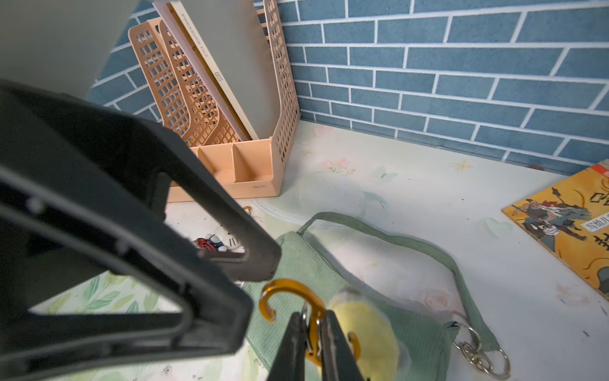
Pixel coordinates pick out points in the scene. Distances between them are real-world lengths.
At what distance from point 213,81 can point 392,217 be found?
378 mm

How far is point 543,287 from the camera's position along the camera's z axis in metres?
0.270

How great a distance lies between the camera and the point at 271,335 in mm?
272

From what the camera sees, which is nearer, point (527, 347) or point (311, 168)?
point (527, 347)

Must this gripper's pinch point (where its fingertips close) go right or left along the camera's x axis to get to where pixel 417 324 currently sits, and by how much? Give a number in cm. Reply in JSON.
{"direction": "right", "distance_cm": 12.8}

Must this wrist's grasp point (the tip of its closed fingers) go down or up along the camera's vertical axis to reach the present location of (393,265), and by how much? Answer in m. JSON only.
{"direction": "down", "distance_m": 0.043}

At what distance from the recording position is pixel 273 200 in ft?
1.473

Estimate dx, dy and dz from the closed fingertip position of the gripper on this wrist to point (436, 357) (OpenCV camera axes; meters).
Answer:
(0.139, 0.111, 0.136)

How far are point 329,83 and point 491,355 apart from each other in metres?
0.555

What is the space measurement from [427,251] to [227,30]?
477 millimetres

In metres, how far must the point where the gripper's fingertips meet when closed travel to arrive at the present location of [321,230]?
0.286

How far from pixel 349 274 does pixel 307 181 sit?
211 mm

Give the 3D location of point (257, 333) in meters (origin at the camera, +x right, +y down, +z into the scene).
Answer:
(-0.064, 0.163, 0.275)

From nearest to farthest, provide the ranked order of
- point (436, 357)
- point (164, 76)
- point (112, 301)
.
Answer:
point (436, 357) < point (112, 301) < point (164, 76)

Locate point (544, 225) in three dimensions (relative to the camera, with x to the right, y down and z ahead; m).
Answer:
(0.351, 0.039, 0.316)

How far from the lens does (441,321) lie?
26.5 cm

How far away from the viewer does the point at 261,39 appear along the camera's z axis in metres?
0.471

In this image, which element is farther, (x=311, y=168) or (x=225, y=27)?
(x=311, y=168)

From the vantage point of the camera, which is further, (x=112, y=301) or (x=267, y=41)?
(x=267, y=41)

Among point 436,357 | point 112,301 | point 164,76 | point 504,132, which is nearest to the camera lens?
point 436,357

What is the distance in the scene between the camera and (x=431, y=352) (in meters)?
0.234

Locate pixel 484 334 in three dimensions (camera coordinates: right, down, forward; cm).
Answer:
(20.6, 14.9, 24.9)

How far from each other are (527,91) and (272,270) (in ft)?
1.604

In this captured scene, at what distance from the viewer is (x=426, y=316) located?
0.252 meters

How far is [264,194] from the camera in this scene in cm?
44.9

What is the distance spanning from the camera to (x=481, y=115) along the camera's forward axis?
40.5cm
